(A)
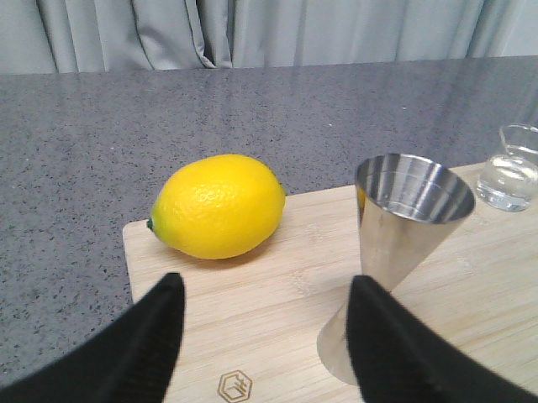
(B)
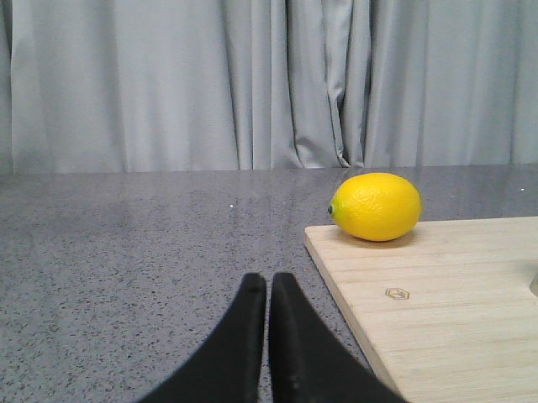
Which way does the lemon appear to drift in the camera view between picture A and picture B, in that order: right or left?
right
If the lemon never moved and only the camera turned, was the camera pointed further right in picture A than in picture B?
yes
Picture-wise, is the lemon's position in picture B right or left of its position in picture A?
right
